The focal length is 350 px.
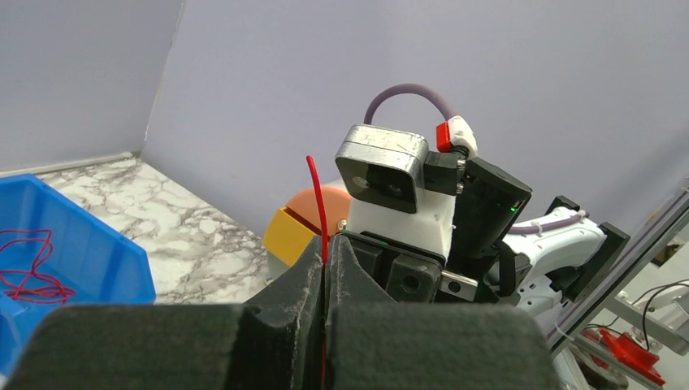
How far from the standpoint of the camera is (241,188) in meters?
0.851

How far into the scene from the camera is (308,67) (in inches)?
28.83

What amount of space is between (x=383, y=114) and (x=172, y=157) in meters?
0.546

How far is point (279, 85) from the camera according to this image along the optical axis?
29.90 inches

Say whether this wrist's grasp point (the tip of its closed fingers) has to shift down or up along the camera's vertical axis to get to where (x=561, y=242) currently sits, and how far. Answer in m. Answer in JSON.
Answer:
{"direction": "down", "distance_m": 0.027}

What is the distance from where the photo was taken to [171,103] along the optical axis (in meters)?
0.846

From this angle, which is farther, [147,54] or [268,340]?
[147,54]

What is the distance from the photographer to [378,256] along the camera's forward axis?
176mm

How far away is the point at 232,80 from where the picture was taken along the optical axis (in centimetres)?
78.6

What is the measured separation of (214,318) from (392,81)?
0.713 meters

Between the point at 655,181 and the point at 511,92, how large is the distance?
0.975ft

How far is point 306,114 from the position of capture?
0.760 m

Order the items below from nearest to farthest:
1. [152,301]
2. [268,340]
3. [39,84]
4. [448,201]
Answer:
[268,340] < [448,201] < [152,301] < [39,84]

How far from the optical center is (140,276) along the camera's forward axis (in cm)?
45.7

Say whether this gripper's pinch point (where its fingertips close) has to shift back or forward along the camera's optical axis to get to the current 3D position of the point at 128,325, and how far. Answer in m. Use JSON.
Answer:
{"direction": "back", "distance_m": 0.117}

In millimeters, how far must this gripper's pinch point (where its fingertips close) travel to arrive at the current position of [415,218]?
59

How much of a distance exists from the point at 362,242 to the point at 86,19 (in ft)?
2.310

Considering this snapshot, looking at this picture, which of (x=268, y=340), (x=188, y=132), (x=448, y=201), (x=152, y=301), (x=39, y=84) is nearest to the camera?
(x=268, y=340)

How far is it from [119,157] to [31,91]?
247 millimetres

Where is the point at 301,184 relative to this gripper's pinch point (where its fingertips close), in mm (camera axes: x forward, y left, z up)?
(655, 99, 53)

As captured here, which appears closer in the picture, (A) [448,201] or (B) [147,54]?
(A) [448,201]

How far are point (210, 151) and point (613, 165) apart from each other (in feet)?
2.773

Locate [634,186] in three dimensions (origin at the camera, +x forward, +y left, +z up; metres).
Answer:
(0.629, -0.518, 0.023)

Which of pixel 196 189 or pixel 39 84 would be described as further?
pixel 196 189

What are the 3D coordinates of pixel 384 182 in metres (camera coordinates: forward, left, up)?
(0.174, -0.018, 0.008)

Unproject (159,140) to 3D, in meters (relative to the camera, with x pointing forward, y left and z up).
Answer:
(0.884, 0.476, 0.147)

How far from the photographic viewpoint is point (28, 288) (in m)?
0.453
